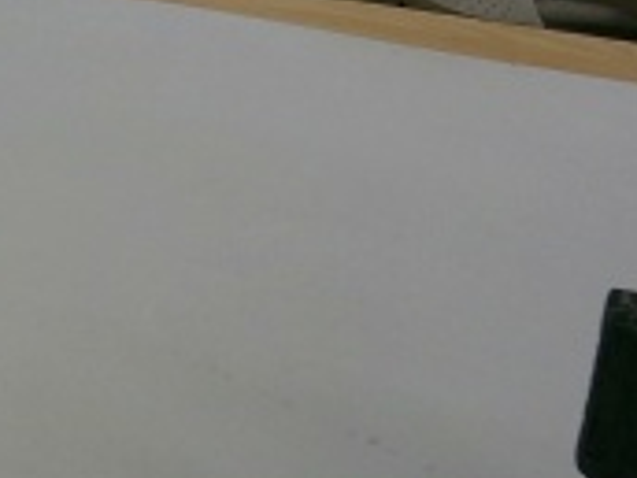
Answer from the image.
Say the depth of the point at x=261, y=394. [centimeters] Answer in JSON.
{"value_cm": 21.5}
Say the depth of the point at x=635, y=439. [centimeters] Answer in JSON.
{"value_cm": 9.0}
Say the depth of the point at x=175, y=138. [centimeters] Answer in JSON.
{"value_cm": 32.0}
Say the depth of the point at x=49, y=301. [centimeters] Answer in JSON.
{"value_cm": 23.7}
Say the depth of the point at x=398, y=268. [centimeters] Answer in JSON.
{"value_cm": 26.4}
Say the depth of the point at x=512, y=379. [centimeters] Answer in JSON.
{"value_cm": 22.8}
